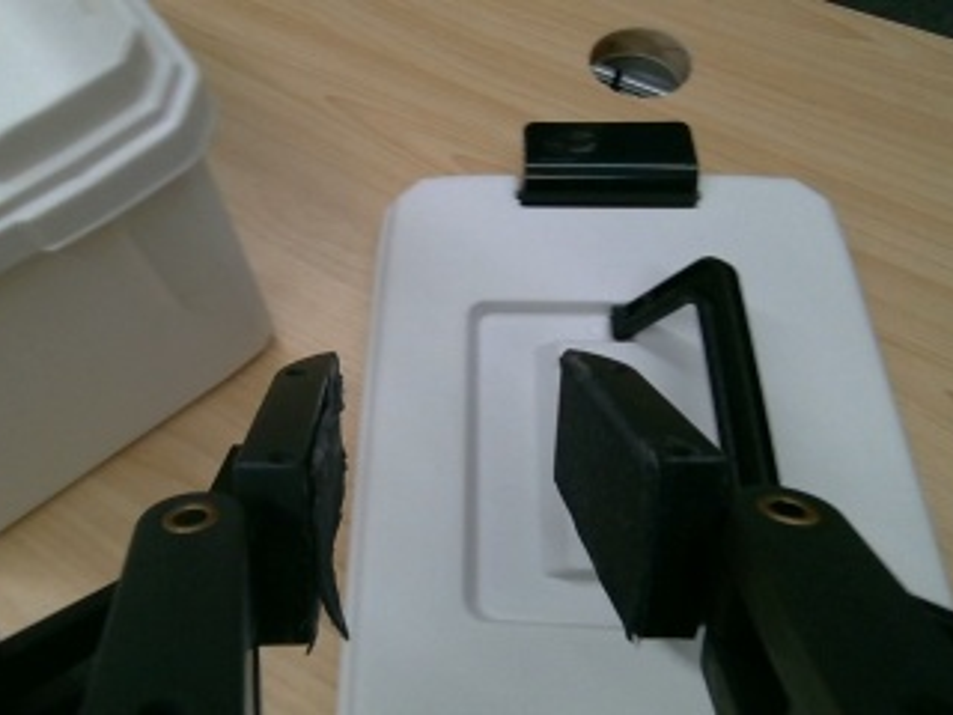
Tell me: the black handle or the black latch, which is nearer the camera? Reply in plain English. The black handle is closer to the camera.
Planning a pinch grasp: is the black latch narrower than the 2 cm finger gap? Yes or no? no
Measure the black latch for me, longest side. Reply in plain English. Around 6.6 cm long.
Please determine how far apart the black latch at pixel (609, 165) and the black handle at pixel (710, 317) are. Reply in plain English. I'd say 9.5 cm.
